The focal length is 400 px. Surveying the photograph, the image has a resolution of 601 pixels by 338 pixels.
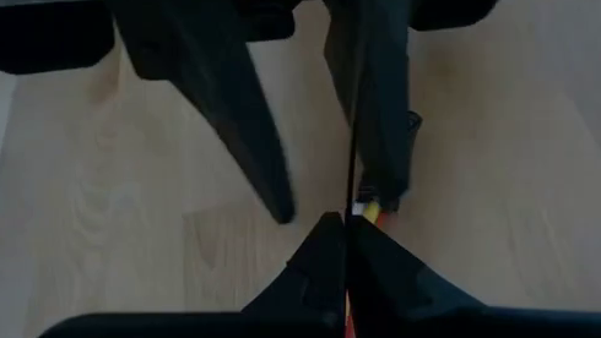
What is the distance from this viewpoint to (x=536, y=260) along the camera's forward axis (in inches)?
5.44

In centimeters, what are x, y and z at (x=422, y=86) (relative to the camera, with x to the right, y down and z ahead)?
(5.5, -3.7, 18.0)

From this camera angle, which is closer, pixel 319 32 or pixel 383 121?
pixel 383 121

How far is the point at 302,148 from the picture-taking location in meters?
0.185

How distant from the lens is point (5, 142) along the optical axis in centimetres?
25.3

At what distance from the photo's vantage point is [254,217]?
0.178 meters

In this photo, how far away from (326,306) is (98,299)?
164 millimetres

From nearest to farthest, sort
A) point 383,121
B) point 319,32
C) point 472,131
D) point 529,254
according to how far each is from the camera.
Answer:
point 383,121 → point 529,254 → point 472,131 → point 319,32

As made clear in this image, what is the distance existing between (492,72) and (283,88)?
0.097 m

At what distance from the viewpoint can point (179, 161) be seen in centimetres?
20.4

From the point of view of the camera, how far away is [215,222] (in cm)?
18.3

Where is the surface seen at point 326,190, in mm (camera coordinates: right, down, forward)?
(11, 9, 173)

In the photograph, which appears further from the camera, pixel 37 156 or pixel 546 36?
pixel 37 156

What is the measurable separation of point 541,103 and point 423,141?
48mm

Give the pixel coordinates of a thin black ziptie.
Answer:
(350, 127)

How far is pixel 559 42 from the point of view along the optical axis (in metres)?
0.167

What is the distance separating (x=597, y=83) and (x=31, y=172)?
291 millimetres

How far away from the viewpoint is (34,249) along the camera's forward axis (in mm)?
209
